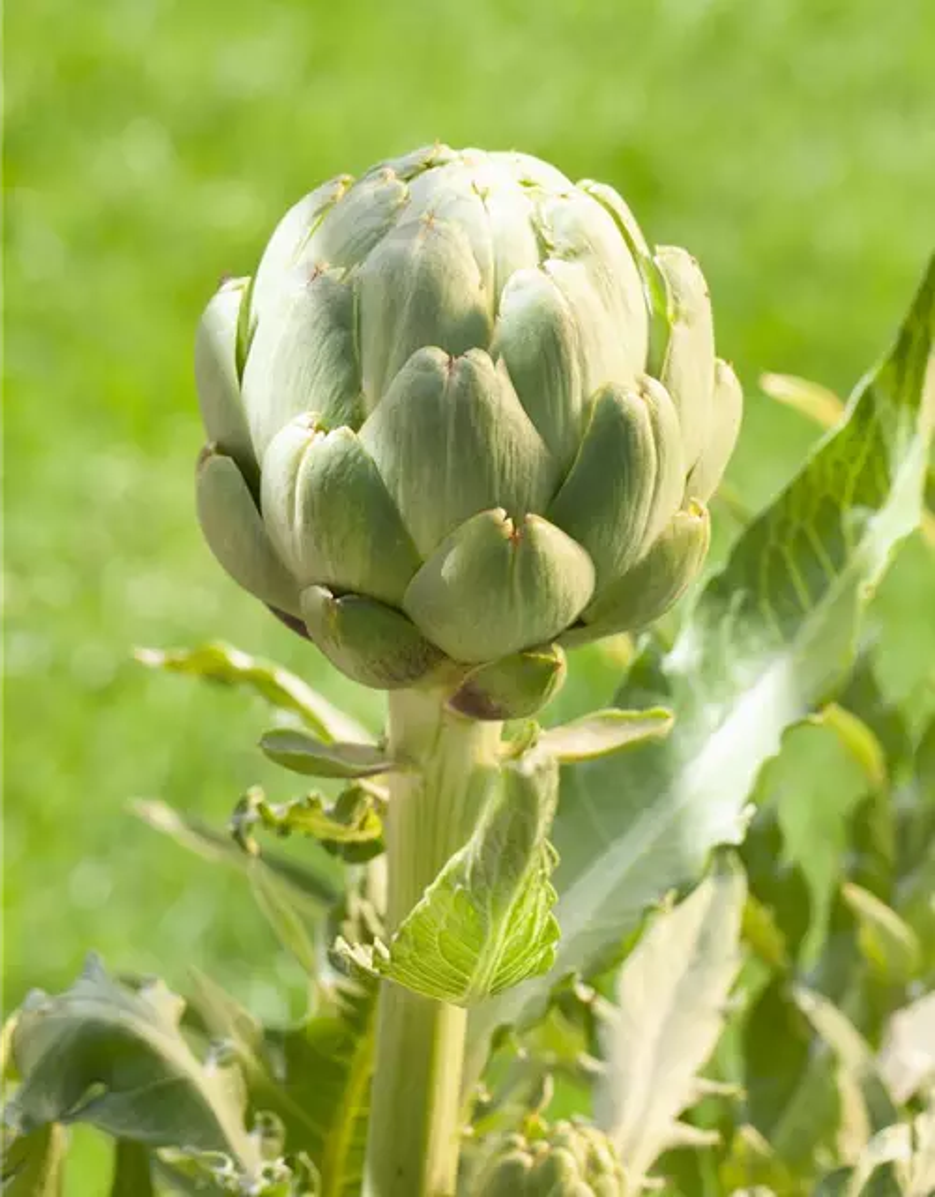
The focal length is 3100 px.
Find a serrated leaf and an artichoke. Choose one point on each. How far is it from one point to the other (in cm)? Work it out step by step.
Serrated leaf: pixel (670, 1018), depth: about 65.1 cm
Artichoke: pixel (460, 421), depth: about 49.4 cm
Difference across the image: about 12.4 cm
Depth difference = 65.1 - 49.4 = 15.7 cm
Total distance = sqrt(difference across the image^2 + depth difference^2) = sqrt(12.4^2 + 15.7^2) = 20.0 cm
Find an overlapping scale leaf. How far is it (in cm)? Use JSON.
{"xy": [455, 446], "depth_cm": 49.7}
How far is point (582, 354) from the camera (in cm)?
50.0
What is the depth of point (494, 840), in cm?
49.6
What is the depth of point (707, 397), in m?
0.524
